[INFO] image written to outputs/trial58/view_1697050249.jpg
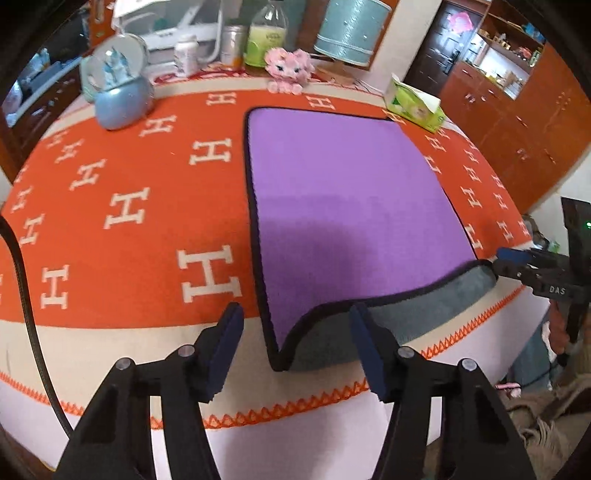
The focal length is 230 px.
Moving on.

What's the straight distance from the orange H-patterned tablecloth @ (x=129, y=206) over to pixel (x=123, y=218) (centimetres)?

Straight line: 1.4 centimetres.

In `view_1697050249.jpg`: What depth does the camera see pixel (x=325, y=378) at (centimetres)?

About 15.1 centimetres.

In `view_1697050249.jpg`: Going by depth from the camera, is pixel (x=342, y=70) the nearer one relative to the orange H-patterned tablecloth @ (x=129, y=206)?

no

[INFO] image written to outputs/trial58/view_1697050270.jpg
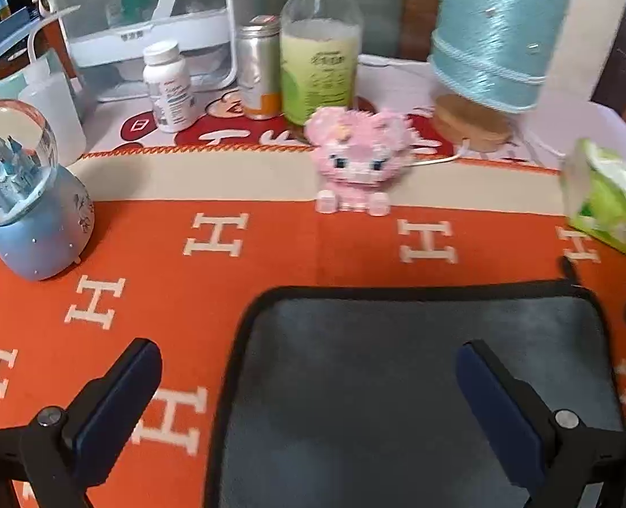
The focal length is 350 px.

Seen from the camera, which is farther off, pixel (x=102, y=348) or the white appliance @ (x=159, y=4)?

The white appliance @ (x=159, y=4) lies farther out.

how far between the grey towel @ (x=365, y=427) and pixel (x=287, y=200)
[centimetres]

That's roughly 19.5 centimetres.

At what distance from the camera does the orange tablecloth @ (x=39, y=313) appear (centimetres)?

22.7 centimetres from the camera.

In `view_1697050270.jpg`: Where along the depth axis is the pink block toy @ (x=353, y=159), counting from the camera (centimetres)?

Roughly 25.6 centimetres.

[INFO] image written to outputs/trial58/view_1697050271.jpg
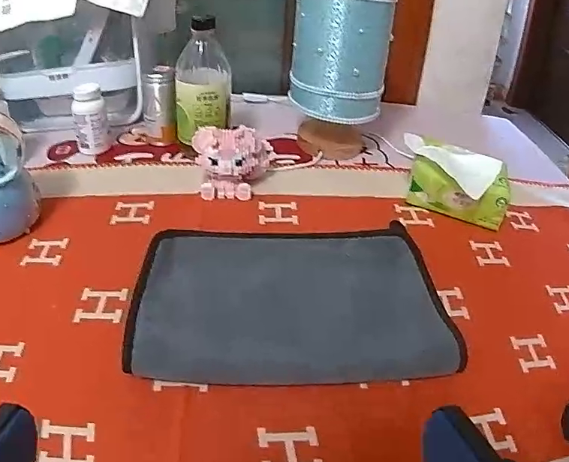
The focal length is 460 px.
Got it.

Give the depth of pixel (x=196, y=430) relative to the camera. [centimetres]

Roughly 32.7 centimetres.

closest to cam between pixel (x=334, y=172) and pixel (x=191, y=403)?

The nearer one is pixel (x=191, y=403).

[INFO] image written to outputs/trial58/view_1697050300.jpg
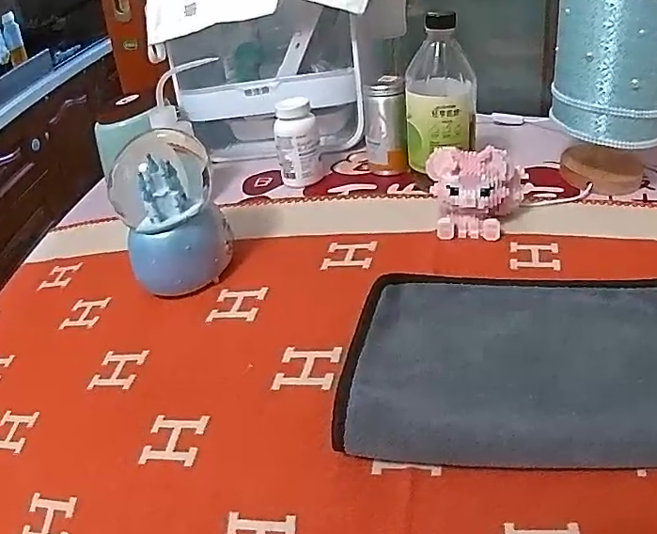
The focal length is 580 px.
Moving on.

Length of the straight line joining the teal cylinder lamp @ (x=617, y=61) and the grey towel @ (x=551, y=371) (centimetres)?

Roughly 33.7 centimetres in a straight line.

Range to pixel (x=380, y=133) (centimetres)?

The depth is 66.2 centimetres.

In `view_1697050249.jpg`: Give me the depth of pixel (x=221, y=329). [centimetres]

Maybe 8.9 centimetres.

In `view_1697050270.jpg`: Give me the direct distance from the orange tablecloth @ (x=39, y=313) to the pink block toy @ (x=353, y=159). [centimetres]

I'd say 29.0 centimetres.

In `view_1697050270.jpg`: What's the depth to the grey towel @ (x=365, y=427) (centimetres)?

Approximately 18.7 centimetres.

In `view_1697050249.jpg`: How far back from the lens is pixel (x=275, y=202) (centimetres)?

Maybe 21.0 centimetres.

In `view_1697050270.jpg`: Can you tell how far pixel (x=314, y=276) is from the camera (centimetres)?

Depth: 25.9 centimetres.

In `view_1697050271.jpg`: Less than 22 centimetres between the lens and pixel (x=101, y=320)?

no

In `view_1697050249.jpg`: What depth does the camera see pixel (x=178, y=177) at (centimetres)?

I'd estimate 20.9 centimetres.

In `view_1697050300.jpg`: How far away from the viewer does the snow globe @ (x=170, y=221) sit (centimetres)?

Somewhere near 51.3 centimetres.

